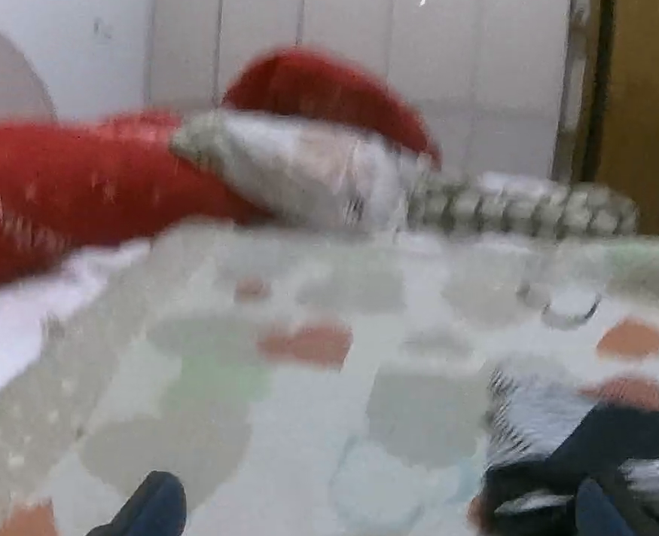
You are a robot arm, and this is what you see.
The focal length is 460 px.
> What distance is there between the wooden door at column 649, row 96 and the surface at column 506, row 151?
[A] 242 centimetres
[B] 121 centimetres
[B]
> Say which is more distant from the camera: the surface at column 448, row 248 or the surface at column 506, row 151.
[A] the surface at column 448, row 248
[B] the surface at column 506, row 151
[B]
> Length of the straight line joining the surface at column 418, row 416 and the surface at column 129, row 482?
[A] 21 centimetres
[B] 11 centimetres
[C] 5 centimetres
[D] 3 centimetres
[A]
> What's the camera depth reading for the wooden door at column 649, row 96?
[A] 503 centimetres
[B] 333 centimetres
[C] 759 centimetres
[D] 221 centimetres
[D]
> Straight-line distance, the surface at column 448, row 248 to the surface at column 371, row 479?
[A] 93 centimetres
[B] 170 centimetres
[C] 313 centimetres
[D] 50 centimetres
[D]
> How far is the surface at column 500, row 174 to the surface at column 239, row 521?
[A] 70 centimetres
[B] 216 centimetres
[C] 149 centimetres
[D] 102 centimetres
[B]
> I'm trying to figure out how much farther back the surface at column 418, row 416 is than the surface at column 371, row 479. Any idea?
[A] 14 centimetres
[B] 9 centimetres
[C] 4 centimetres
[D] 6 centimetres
[D]
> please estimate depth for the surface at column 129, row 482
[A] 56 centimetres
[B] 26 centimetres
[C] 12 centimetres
[B]
